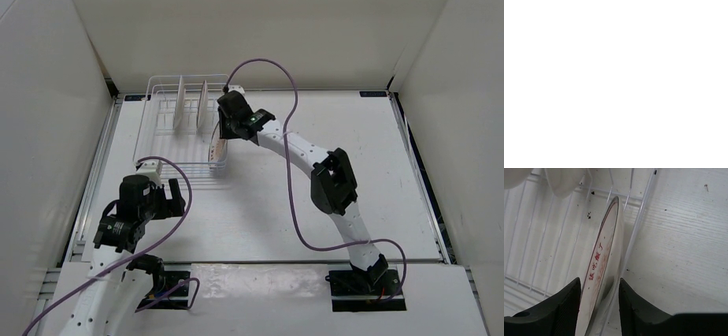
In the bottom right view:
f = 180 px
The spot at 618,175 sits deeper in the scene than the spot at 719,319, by 25.1 centimetres.
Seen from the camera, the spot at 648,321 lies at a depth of 6.5 centimetres.
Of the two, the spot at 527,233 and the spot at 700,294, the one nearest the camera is the spot at 700,294.
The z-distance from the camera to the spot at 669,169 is 26.7 centimetres.
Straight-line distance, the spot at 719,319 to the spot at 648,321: 3.4 centimetres.
